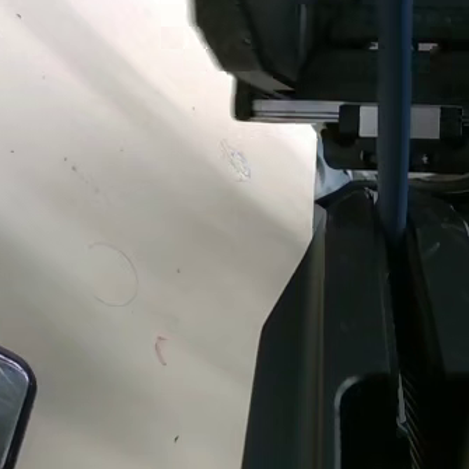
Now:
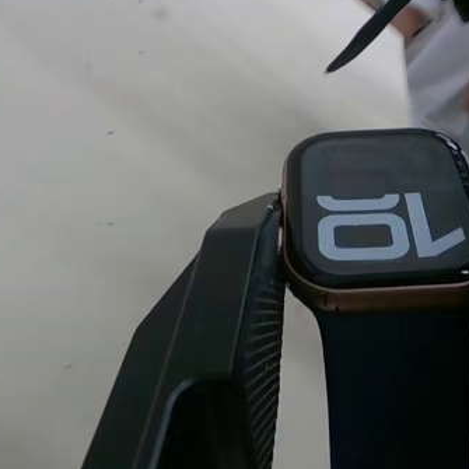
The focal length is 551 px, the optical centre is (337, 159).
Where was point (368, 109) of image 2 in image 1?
hidden
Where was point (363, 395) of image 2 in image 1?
moved
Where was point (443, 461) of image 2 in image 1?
on the gripper
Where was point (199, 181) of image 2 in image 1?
[57, 162]
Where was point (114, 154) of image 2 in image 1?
out of view
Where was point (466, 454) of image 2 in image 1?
on the gripper
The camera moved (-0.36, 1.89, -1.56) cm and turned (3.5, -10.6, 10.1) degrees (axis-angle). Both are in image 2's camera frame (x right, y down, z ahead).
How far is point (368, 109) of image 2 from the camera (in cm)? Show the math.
In image 1: hidden, so can't triangulate
Estimated depth: about 40.4 cm
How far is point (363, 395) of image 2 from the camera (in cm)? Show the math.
In image 1: it moved, so can't triangulate
Estimated depth: about 8.6 cm
